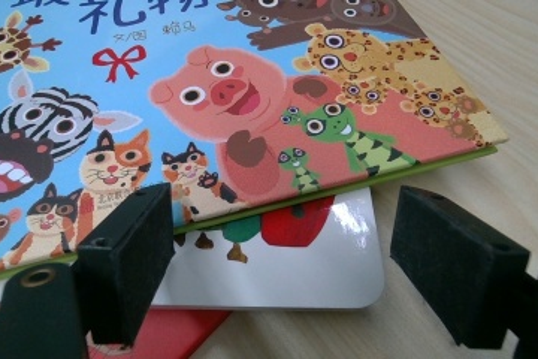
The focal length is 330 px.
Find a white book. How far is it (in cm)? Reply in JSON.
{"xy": [308, 262], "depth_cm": 10.2}
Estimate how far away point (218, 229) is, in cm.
10.6
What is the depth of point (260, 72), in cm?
12.4
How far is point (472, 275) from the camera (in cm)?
6.2
